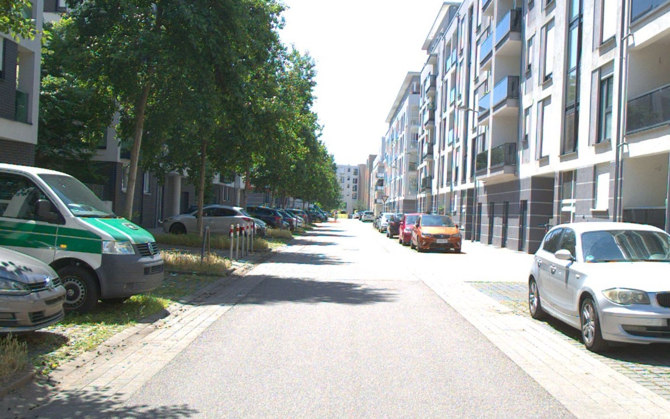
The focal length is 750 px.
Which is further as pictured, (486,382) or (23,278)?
(23,278)

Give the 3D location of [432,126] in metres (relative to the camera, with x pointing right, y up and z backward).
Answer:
(8.65, 7.06, -66.42)

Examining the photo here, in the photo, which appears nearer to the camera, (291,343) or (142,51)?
(291,343)

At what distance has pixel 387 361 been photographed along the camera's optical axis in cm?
768

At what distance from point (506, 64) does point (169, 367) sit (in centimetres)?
3191

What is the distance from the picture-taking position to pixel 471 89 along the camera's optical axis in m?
46.2

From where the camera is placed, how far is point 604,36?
22680mm

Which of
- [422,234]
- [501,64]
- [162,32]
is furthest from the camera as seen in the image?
[501,64]

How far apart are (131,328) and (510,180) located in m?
27.1

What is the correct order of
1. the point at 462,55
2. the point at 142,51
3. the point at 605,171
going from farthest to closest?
the point at 462,55 → the point at 605,171 → the point at 142,51

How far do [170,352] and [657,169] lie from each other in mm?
16398

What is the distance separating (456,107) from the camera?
52.3 meters

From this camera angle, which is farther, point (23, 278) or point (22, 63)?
point (22, 63)

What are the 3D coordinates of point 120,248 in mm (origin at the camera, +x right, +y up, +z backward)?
(-2932, -511, -10263)

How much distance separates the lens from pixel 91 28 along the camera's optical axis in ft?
64.2

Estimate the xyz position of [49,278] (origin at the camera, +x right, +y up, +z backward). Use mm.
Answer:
(-3158, -726, -8329)

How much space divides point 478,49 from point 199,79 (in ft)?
101

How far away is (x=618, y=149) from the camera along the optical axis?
20.5 m

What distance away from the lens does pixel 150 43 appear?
54.3 ft

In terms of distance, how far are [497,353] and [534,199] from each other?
76.6 feet

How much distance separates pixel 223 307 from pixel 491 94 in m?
27.7

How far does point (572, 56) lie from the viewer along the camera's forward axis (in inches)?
1047

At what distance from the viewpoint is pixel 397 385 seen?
21.6 feet
